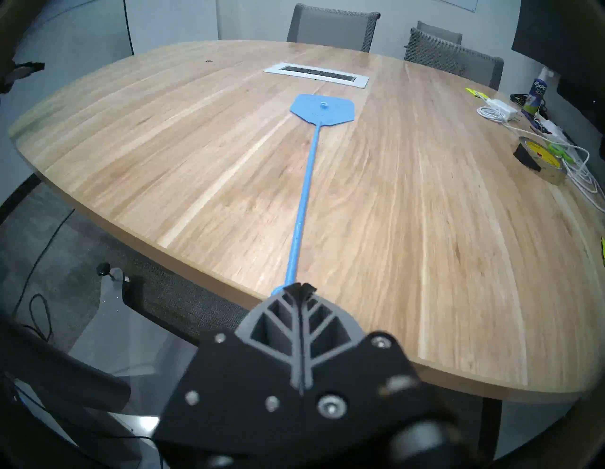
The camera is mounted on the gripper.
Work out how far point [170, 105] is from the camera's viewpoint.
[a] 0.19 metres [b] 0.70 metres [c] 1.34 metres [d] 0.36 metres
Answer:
d
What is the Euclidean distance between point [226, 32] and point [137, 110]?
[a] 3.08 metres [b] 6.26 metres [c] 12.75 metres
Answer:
a
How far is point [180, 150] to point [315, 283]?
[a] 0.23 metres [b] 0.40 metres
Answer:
a
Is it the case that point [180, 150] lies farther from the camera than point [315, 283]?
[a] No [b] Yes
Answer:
b
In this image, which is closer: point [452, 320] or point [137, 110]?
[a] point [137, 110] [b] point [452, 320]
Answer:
b
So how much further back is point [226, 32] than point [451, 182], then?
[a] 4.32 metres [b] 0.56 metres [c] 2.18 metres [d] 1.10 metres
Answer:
c
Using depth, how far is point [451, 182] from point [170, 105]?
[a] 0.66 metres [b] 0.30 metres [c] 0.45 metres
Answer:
c
